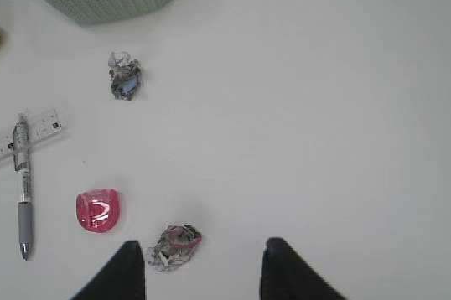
which direction should the robot hand go, and how much, to face the basket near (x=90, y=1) straight on -> Left by 9.7 cm; up by 5.2 cm
Is the pink sharpener rightward of where the gripper currently is? Write 1 for yes and 0 for no. -> 0
If the gripper moves 30 cm in the direction it points, is it still short of the pink sharpener, or not? Write 1 for yes and 0 for no. -> 0
Distance of the basket from the lens? -> Approximately 39.7 cm
